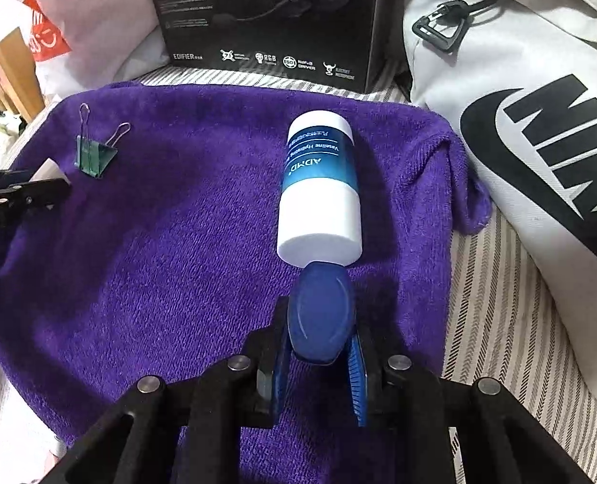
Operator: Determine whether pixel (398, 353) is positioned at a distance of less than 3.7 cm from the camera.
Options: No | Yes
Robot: No
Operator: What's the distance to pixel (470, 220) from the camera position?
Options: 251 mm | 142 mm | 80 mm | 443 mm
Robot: 142 mm
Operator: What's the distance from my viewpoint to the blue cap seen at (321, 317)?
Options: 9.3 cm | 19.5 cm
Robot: 9.3 cm
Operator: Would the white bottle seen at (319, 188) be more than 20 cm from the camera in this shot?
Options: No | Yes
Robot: No
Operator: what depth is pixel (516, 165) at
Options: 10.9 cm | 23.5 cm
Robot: 10.9 cm
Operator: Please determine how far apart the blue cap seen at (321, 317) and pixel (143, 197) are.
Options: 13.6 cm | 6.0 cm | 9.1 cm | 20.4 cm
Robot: 13.6 cm
